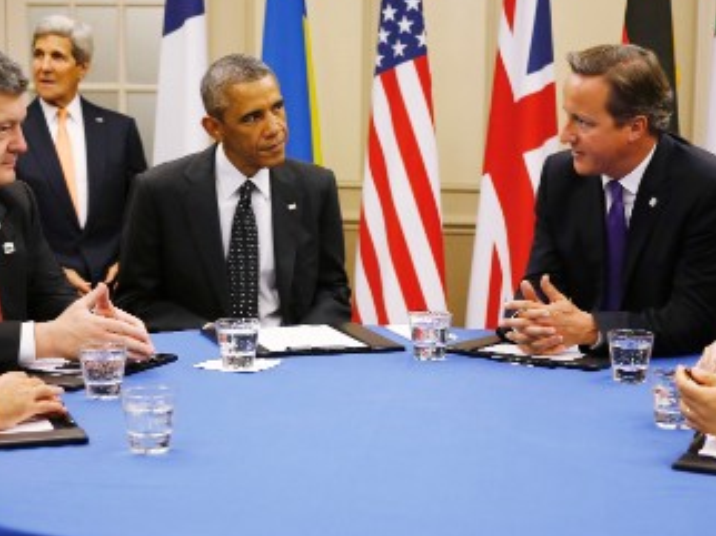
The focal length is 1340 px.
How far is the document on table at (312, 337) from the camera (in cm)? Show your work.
Edges: (259, 346), (364, 343)
Physical span: about 26.8 cm
Apparent span = sqrt((364 - 259)^2 + (346 - 343)^2) = 105 px
Depth = focal length * physical span / apparent span = 1340 * 26.8 / 105 = 342.0 cm
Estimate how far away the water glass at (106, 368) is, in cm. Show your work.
Edges: (103, 344), (103, 399)
Physical span: about 10.8 cm
Apparent span = 399 - 344 = 55 px
Depth = focal length * physical span / apparent span = 1340 * 10.8 / 55 = 263.1 cm
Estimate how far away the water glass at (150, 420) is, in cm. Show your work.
Edges: (147, 385), (147, 455)
Physical span: about 11.2 cm
Apparent span = 455 - 385 = 70 px
Depth = focal length * physical span / apparent span = 1340 * 11.2 / 70 = 214.4 cm
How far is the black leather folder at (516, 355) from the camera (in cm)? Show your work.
Edges: (457, 341), (608, 366)
Physical span: about 35.9 cm
Apparent span = sqrt((608 - 457)^2 + (366 - 341)^2) = 153 px
Depth = focal length * physical span / apparent span = 1340 * 35.9 / 153 = 314.4 cm
